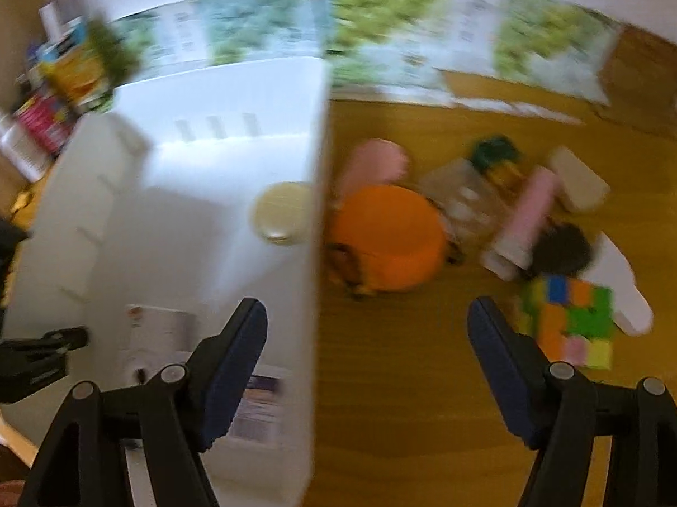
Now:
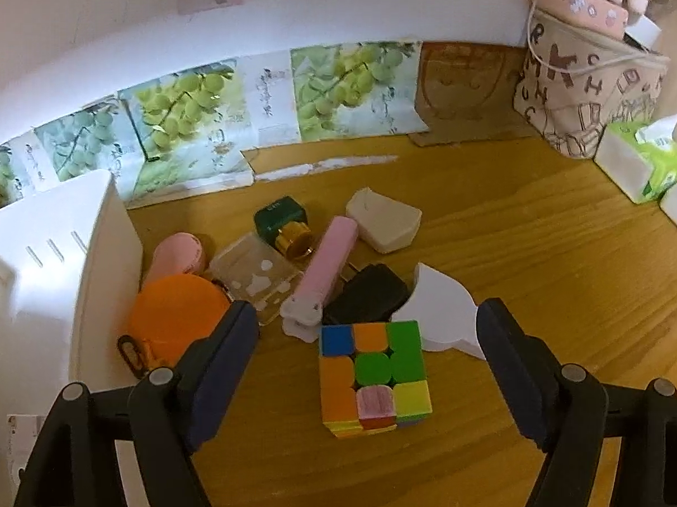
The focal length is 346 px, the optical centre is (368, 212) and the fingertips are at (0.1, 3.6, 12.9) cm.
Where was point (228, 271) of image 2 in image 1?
[436, 191]
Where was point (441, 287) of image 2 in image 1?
[615, 261]
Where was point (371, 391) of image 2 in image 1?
[574, 340]
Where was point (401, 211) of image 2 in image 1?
[594, 181]
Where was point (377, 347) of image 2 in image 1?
[584, 303]
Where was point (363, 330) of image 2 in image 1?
[575, 286]
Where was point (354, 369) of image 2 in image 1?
[565, 317]
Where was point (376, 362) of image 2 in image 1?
[581, 316]
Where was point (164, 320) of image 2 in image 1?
[385, 234]
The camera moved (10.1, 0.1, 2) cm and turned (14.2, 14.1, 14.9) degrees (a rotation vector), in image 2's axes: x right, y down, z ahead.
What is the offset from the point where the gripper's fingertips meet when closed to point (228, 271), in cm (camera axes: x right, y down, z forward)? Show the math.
In image 1: (436, 191)
Lens distortion: too large to triangulate
Depth by eye ≈ 24.6 cm
Right of the camera ≈ -10.7 cm
Down from the camera ≈ 4.5 cm
Offset = (right, down, depth) - fingertips = (-10.7, 4.5, 24.6) - (0.1, 3.6, 12.9) = (-10.8, 0.9, 11.7) cm
If I closed now, would that point be between the fingertips? no
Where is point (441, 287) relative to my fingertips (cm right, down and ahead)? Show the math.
In image 1: (615, 261)
Lens distortion: too large to triangulate
Depth by eye ≈ 24.2 cm
Right of the camera ≈ 5.2 cm
Down from the camera ≈ 5.4 cm
Offset = (right, down, depth) - fingertips = (5.2, 5.4, 24.2) - (0.1, 3.6, 12.9) = (5.1, 1.8, 11.3) cm
If I closed now, would that point be between the fingertips? no
